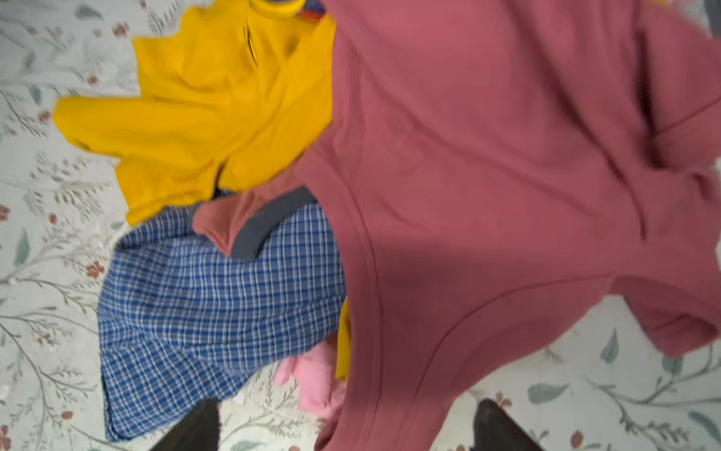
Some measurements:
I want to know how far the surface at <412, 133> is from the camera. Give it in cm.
About 18.5 cm.
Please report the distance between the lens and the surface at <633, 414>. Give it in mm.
About 228 mm.
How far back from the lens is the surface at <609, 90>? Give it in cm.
About 16.4 cm.
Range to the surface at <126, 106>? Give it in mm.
About 233 mm.
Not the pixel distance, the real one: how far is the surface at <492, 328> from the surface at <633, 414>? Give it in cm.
About 14.3 cm.
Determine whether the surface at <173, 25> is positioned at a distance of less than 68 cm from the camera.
Yes.
